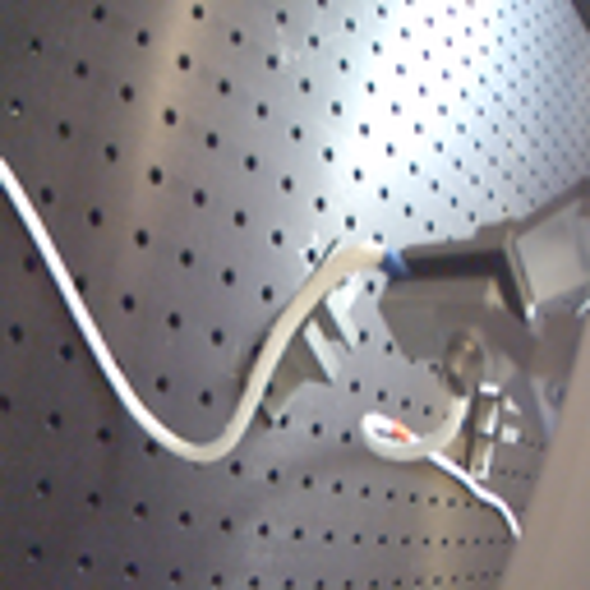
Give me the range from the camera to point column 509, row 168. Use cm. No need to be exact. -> 42 cm
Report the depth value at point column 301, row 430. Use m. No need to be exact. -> 0.28 m
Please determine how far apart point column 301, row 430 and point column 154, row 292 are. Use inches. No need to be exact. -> 4 in
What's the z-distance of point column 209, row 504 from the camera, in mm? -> 246 mm
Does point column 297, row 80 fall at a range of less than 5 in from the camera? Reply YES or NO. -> NO
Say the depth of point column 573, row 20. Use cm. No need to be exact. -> 53 cm
